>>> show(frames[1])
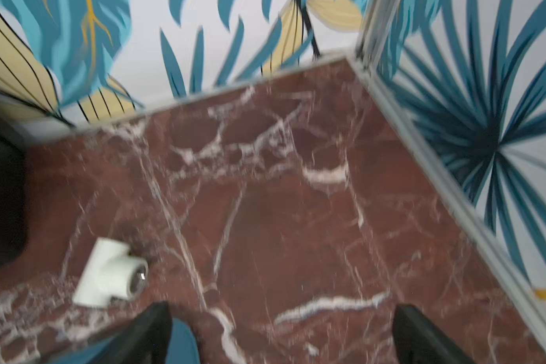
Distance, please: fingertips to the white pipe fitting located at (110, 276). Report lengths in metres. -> Around 0.256 m
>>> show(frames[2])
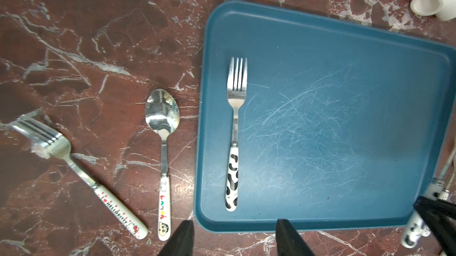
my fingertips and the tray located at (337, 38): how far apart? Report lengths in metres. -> Around 0.247 m
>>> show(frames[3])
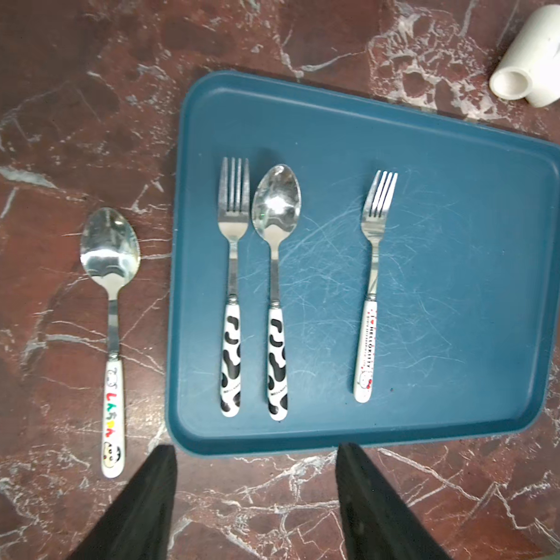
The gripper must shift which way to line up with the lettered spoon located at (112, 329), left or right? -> Left
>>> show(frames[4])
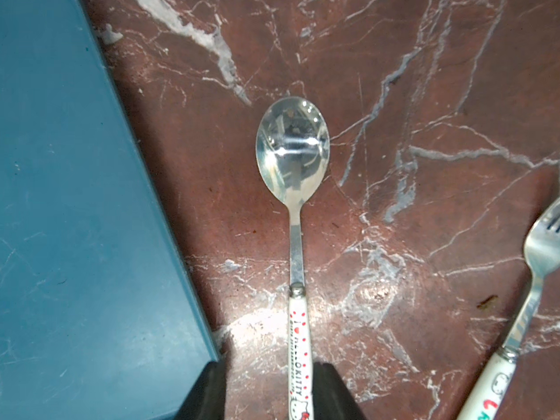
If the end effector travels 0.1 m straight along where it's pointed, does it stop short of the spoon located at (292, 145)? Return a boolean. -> False
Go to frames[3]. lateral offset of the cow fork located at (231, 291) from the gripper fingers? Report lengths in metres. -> Left by 0.018 m
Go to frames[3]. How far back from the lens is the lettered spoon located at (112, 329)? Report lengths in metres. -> Around 0.226 m
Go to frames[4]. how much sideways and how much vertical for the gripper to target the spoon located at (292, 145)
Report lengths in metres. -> Right by 0.010 m, up by 0.051 m
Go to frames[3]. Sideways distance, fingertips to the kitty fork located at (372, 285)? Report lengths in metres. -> Right by 0.099 m
